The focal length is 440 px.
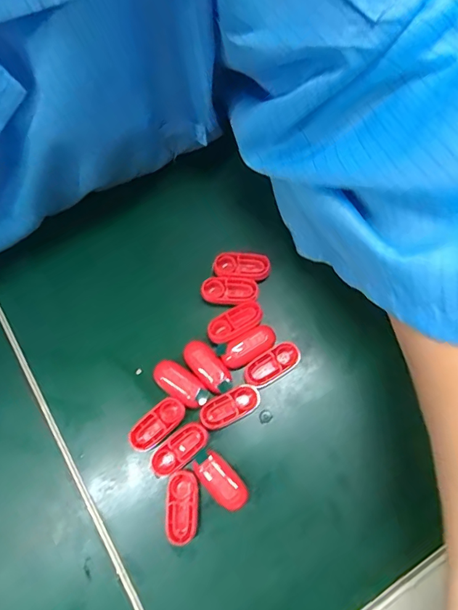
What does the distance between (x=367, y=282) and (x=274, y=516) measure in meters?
0.134

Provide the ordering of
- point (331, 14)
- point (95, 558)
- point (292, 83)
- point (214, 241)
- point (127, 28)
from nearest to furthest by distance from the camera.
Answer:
point (331, 14) → point (127, 28) → point (292, 83) → point (95, 558) → point (214, 241)

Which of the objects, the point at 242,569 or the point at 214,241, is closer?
the point at 242,569

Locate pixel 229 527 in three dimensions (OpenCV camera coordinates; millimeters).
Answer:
(0, 118, 237)

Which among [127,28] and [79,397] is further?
[79,397]

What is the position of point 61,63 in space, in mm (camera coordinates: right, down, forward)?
(-69, -99, 177)

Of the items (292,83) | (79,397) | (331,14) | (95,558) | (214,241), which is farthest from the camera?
(214,241)

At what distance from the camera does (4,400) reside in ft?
0.844

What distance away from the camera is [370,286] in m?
0.198

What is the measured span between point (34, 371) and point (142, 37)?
190mm

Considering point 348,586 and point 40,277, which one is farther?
point 40,277

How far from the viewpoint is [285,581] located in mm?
226

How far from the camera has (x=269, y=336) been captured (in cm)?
25.4

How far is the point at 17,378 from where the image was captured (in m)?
0.262

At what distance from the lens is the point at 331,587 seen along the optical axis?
0.732ft

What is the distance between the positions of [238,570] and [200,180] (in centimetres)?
22.6

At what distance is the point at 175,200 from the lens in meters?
0.288

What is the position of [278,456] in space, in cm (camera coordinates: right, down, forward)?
(2.7, 8.4, 24.6)

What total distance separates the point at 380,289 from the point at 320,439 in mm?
100

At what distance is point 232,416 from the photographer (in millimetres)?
241

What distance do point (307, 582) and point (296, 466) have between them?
0.177ft

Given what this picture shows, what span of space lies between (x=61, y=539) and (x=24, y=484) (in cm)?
3.5

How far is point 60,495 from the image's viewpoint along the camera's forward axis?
0.241 metres
